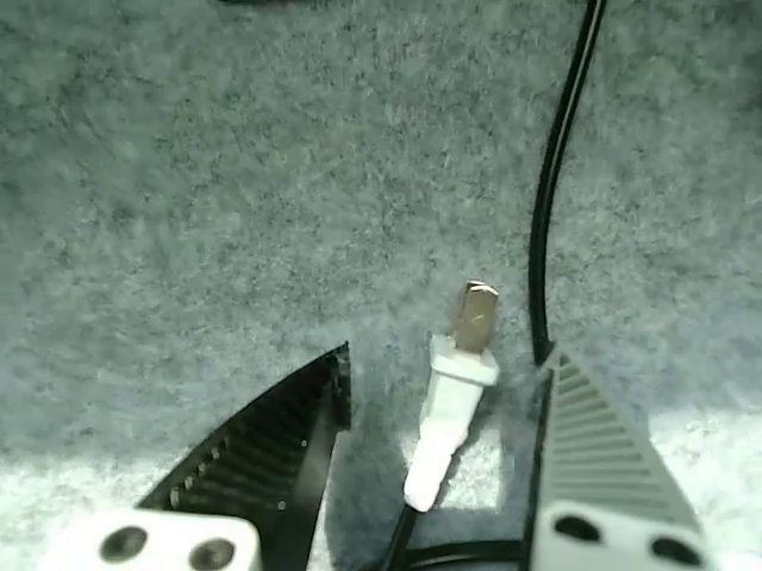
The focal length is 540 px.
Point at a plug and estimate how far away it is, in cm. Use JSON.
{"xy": [464, 368], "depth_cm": 12.7}
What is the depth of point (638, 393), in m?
0.136
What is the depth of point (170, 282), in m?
0.129
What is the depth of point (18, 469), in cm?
13.4
